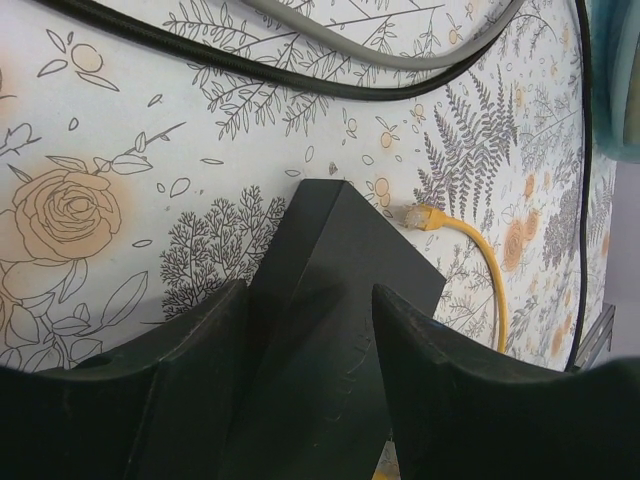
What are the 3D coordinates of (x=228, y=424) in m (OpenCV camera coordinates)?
(-0.026, 0.056, 0.120)

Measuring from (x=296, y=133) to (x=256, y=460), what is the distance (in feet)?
0.410

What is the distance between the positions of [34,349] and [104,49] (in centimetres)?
8.7

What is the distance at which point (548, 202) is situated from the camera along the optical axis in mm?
385

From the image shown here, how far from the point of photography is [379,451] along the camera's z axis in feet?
0.618

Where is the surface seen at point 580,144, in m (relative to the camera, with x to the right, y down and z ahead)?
(0.300, -0.111, 0.433)

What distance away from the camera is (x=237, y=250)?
150 mm

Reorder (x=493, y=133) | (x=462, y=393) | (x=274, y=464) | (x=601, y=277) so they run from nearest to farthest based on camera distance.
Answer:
(x=462, y=393) < (x=274, y=464) < (x=493, y=133) < (x=601, y=277)

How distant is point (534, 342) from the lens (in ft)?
1.365

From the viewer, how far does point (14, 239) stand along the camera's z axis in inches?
4.05

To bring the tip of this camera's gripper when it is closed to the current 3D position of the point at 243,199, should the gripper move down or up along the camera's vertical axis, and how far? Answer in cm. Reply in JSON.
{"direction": "up", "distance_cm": 3.5}

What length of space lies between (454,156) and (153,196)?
193mm

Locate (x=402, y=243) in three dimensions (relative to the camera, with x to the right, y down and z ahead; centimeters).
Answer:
(4.1, 0.0, 17.9)

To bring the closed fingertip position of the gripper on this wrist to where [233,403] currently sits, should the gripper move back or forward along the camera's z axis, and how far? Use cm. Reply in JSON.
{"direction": "back", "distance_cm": 2.0}

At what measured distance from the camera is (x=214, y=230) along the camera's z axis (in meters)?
0.142

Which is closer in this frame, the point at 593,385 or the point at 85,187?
the point at 593,385

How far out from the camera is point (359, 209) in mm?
156

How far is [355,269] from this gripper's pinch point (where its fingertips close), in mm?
23

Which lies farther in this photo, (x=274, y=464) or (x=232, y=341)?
(x=274, y=464)

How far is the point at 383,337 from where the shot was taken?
12.4 centimetres

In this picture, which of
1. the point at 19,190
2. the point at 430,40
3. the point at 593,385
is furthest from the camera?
the point at 430,40

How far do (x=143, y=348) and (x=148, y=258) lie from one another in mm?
50

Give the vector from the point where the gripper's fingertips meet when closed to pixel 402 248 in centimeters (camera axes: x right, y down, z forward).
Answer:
(4.3, -1.6, 3.0)

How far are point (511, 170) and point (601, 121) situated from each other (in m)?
0.225

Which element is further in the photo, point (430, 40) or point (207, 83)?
point (430, 40)

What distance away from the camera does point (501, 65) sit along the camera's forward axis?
278mm

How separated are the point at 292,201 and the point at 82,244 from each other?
0.079 m
